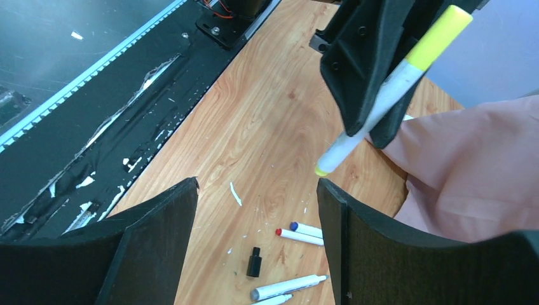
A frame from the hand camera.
How far does the arm still need to advance before the fingertips are even with the white pen at (281, 232)? I need it in cm. Round it. Answer in a sentence. Answer: Measured along the approach axis, the fingertips are short of the white pen at (281, 232) by 7 centimetres.
In which direction and by how much should the end effector translate sideways to align with the yellow-capped pen at (454, 20)? I need it in cm. Round it. Answer in a sentence. Answer: The TCP must translate sideways to align with the yellow-capped pen at (454, 20), by 9 centimetres right.
The white pen at (281, 232), relative to the gripper: left side or right side? Answer in a sentence. Answer: Compared with the jaws, the white pen at (281, 232) is off to the right.
how far do I still have to push forward to be even with the yellow-capped pen at (454, 20)
I need it in cm. Round it. Answer in a sentence. Answer: Projected onto the approach axis, the distance from the fingertips to the yellow-capped pen at (454, 20) comes to 5 centimetres.
